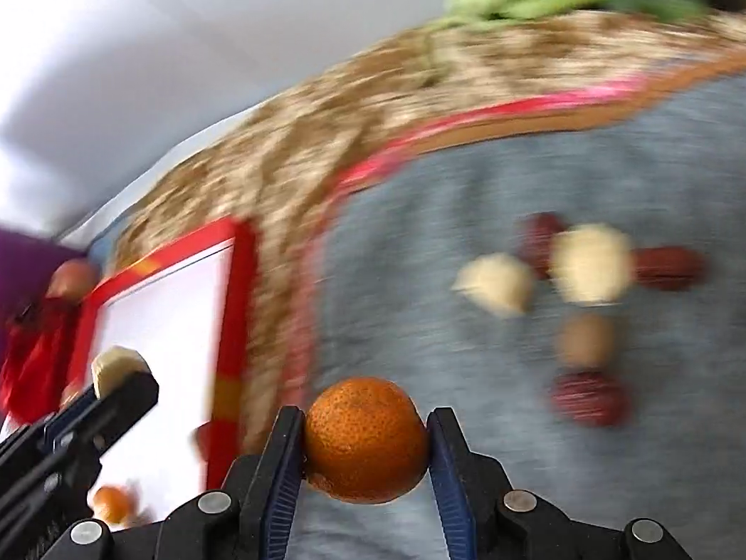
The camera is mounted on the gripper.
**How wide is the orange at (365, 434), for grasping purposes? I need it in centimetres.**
3 cm.

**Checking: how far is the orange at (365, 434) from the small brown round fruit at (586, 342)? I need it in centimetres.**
9 cm.

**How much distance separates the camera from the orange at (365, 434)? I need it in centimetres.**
10 cm.

